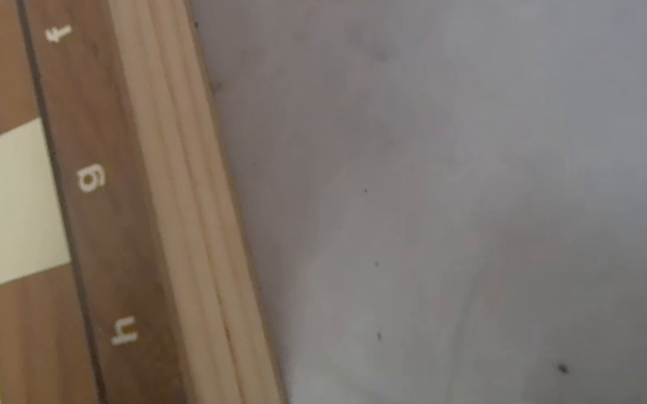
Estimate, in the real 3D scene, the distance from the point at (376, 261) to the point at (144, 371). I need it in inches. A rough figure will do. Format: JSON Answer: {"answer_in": 2}
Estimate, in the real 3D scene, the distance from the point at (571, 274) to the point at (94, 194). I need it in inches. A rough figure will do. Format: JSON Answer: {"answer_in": 3}
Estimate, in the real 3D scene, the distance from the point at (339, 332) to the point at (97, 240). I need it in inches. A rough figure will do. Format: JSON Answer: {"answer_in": 2}
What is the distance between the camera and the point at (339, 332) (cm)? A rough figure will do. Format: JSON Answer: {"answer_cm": 11}
